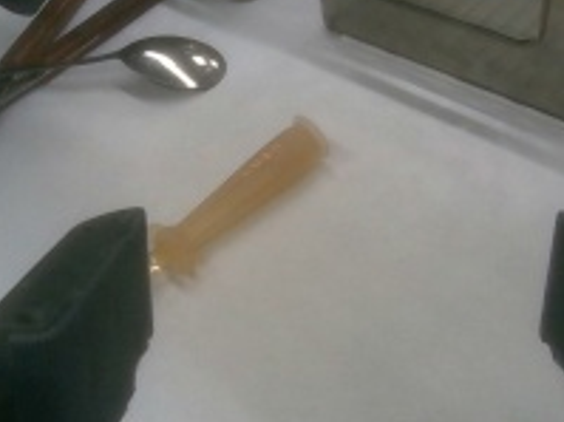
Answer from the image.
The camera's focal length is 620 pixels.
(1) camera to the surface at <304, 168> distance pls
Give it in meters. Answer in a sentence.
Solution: The camera's distance to the surface at <304, 168> comes out to 0.249 m.
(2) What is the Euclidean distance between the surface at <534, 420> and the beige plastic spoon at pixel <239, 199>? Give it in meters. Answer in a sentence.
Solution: The Euclidean distance from the surface at <534, 420> to the beige plastic spoon at pixel <239, 199> measures 0.128 m.
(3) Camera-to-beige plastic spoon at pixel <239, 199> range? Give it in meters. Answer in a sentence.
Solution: Along the camera's viewing axis, the beige plastic spoon at pixel <239, 199> is 0.241 m out.
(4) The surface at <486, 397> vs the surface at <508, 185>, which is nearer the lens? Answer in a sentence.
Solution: Of the surface at <486, 397> and the surface at <508, 185>, the shallower in depth is the surface at <486, 397>.
